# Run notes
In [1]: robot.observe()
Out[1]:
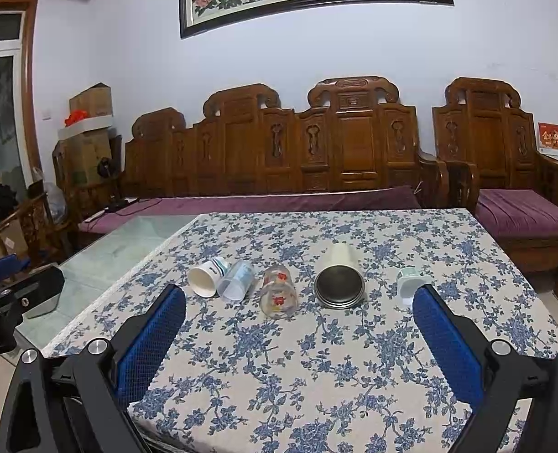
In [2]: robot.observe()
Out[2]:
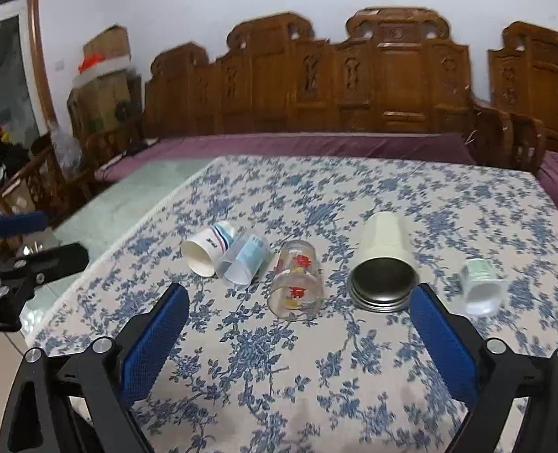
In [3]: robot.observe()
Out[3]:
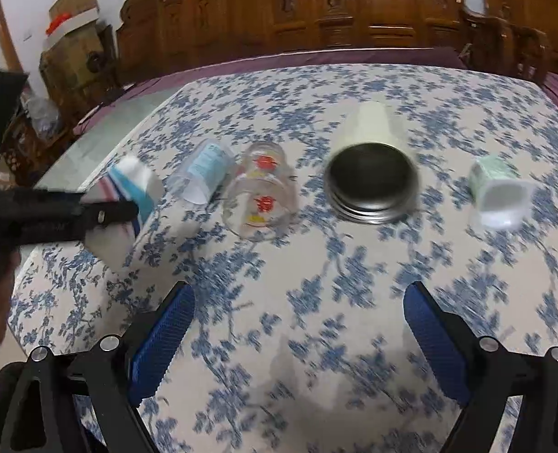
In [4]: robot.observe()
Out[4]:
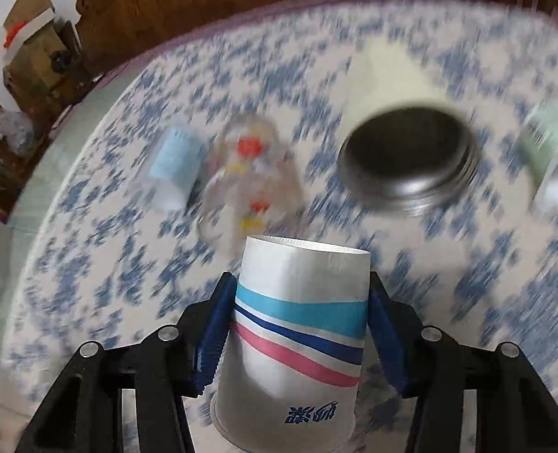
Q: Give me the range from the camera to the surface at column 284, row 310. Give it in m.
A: 0.090 meters
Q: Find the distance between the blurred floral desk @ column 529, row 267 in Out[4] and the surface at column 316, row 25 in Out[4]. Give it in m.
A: 0.489 meters
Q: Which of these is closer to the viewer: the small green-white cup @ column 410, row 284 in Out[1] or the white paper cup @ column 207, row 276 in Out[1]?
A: the small green-white cup
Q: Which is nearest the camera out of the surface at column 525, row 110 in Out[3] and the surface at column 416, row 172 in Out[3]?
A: the surface at column 416, row 172 in Out[3]
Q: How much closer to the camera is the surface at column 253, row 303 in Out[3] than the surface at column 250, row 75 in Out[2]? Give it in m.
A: 1.181 meters
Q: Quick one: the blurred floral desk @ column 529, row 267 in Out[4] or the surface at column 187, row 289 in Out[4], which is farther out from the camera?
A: the surface at column 187, row 289 in Out[4]
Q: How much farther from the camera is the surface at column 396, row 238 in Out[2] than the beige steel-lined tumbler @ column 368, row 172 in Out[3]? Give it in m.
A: 0.066 meters
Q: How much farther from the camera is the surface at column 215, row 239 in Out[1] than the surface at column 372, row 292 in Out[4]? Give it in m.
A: 0.742 meters
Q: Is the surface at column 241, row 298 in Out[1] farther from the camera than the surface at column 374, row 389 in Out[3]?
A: yes
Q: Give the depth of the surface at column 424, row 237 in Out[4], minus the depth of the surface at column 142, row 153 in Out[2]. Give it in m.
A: -1.446 meters
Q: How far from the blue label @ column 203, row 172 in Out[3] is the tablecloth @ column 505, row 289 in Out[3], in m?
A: 0.339 meters
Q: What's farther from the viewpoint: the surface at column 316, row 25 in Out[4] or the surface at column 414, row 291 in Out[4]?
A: the surface at column 316, row 25 in Out[4]
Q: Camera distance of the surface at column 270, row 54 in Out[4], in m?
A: 0.384 meters
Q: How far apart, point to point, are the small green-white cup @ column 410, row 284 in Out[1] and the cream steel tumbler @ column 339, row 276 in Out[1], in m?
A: 0.128 meters
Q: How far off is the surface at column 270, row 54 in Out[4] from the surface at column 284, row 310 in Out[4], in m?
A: 0.418 meters
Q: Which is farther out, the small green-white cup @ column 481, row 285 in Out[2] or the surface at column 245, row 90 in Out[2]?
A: the surface at column 245, row 90 in Out[2]
